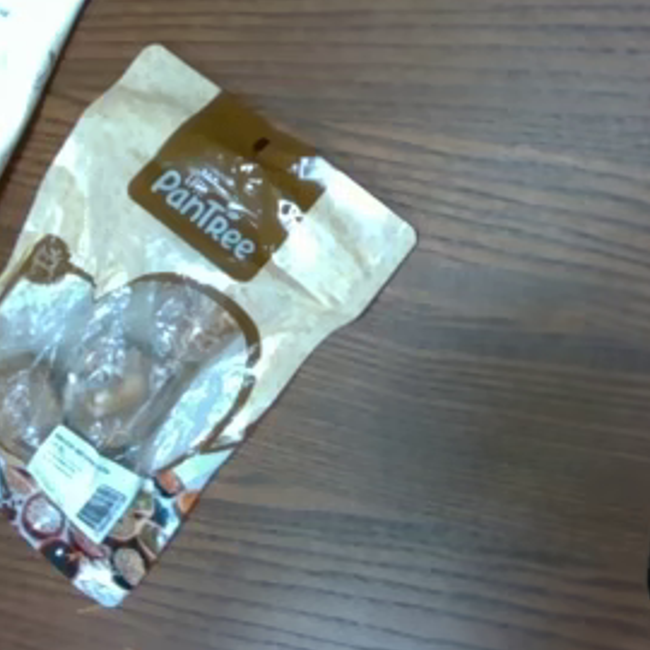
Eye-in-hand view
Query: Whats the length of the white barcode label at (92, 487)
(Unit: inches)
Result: Best guess, 2.0 inches.
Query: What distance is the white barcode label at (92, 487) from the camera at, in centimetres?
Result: Roughly 36.5 centimetres from the viewpoint.
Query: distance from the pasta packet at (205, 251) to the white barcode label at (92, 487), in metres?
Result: About 0.125 metres, straight-line.
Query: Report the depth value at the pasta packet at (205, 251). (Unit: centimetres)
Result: 34.5 centimetres, roughly.
